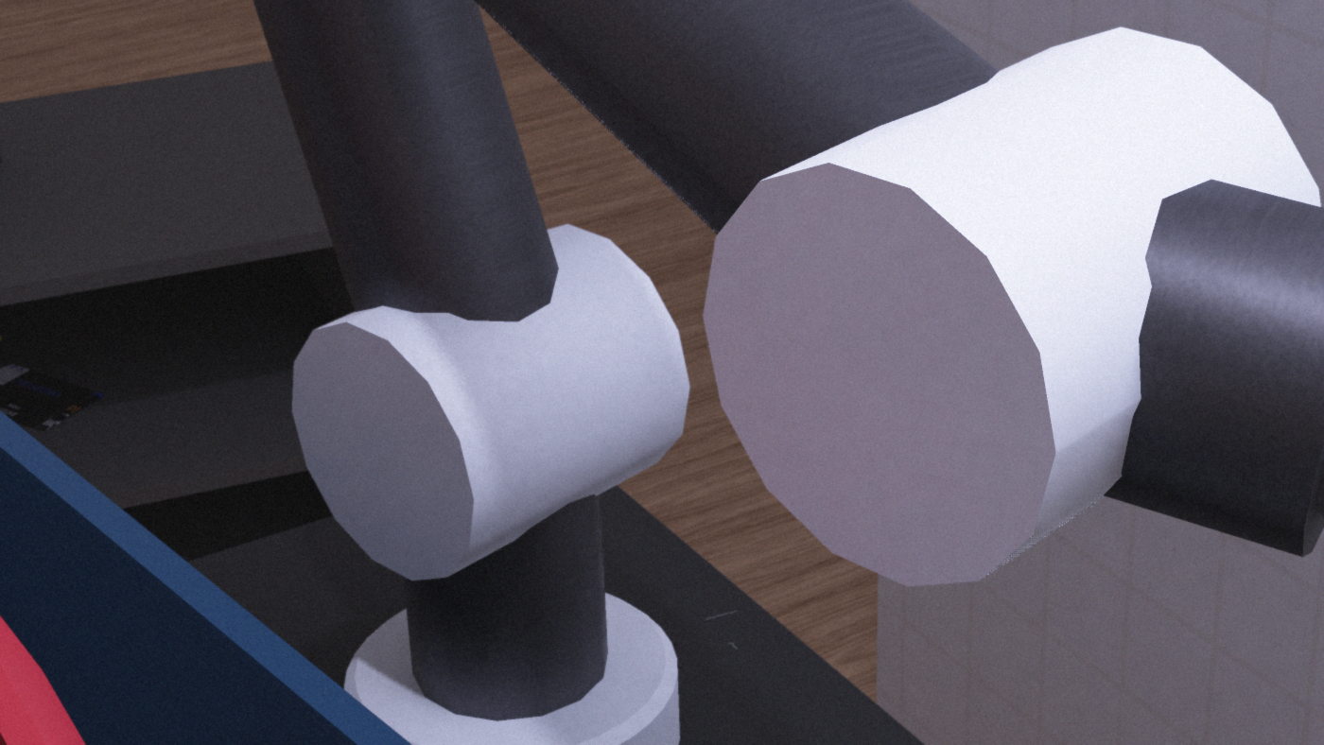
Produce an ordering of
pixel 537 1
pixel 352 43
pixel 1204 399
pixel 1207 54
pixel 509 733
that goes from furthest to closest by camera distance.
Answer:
pixel 509 733
pixel 352 43
pixel 537 1
pixel 1207 54
pixel 1204 399

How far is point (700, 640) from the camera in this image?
3.022ft

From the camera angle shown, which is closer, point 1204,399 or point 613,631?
point 1204,399

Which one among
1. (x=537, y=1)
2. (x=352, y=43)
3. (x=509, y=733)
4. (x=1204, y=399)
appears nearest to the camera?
(x=1204, y=399)

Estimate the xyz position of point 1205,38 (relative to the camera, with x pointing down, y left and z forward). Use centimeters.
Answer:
(-12.2, -19.8, 89.7)

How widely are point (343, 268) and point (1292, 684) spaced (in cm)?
41.5

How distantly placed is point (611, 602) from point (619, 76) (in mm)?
360

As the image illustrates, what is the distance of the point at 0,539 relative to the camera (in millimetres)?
747

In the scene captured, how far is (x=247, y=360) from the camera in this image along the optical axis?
1.590 m

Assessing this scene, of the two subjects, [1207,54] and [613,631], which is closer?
[1207,54]

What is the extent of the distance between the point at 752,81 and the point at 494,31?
10.988ft

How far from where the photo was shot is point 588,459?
78.1 cm

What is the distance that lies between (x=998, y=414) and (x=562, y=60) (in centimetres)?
17.1

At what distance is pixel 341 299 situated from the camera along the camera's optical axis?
1.599 m

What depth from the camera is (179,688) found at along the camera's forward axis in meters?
0.667

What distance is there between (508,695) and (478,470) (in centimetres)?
10.6

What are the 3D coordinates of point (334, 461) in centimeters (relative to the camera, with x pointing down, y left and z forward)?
(2.9, 10.6, 79.3)

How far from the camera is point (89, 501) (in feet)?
2.264

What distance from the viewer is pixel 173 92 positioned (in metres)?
1.623

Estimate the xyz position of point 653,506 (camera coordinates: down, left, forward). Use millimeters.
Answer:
(138, 9, 2544)

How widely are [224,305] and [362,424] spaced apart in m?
0.914

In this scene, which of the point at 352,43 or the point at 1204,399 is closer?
the point at 1204,399

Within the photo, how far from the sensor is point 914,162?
46.1cm
